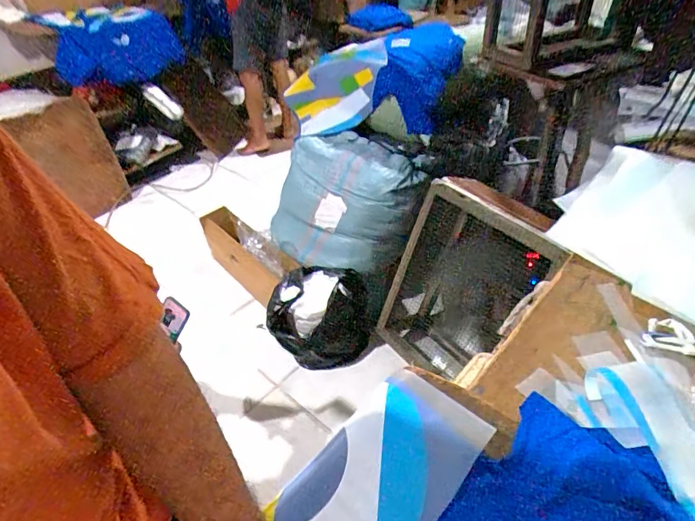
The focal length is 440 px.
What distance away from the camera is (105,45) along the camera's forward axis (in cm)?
233.9

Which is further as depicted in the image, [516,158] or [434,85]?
[516,158]

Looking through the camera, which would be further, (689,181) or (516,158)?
(516,158)

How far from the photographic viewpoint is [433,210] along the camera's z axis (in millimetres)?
1355

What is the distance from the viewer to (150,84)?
244.6 centimetres

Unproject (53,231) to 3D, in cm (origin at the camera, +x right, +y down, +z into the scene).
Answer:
(-18.5, -1.8, 27.7)

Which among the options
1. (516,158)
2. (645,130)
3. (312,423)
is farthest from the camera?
(516,158)

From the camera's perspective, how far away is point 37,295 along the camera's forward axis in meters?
0.263

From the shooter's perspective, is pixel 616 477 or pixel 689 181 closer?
pixel 616 477

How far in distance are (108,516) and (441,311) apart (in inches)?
51.89

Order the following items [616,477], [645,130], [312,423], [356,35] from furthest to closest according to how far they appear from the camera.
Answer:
[356,35], [312,423], [645,130], [616,477]

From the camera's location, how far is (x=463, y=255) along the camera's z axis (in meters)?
1.400

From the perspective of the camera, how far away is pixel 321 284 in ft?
5.026

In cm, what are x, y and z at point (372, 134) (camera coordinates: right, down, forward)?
(9.5, -48.0, 166.9)

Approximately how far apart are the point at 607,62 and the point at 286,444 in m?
1.569

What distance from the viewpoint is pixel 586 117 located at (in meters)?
1.669

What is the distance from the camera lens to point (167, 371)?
0.343 m

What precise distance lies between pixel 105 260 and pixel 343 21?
2.623 meters

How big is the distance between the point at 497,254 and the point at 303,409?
80.3 cm

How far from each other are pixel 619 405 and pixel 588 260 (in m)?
0.284

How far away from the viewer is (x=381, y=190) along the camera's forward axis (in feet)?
4.693

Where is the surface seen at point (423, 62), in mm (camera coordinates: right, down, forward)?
(243, -638, 1413)

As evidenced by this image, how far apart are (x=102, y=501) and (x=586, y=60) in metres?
1.659
